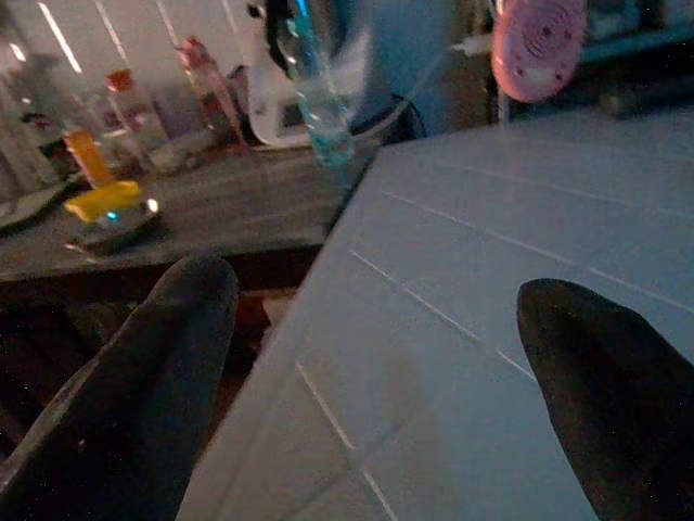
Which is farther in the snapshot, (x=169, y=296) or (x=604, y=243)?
(x=604, y=243)

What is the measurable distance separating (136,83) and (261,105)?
0.336m

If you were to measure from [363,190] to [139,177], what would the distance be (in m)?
0.733

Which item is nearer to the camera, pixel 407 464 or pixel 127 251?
pixel 407 464

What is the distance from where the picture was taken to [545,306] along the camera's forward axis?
0.294ft

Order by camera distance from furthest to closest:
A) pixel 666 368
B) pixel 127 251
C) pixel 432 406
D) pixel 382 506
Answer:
pixel 127 251 > pixel 432 406 > pixel 382 506 > pixel 666 368

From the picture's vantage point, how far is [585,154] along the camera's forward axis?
0.489m

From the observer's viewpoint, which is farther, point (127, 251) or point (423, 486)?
point (127, 251)

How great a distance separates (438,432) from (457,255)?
0.592 ft

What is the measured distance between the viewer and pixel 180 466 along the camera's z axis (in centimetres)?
7.1

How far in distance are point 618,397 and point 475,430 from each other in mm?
171

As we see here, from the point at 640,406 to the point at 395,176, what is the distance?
55.0 cm

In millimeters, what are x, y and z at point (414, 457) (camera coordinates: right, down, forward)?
(33, 99, 220)

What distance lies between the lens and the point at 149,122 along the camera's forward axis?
106.2cm

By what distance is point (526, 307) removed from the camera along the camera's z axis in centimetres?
9.7

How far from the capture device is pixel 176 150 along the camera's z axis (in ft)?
3.171

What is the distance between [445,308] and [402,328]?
3.4 centimetres

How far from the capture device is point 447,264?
14.50 inches

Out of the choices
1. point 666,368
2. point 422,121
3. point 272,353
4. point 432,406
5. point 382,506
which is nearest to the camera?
point 666,368

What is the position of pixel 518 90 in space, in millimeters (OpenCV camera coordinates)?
(229, -228, 594)

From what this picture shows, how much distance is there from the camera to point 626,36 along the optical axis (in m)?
0.600

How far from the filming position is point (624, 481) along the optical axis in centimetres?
6.5

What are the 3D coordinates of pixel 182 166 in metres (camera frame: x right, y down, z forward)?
(-0.376, -0.209, 0.996)
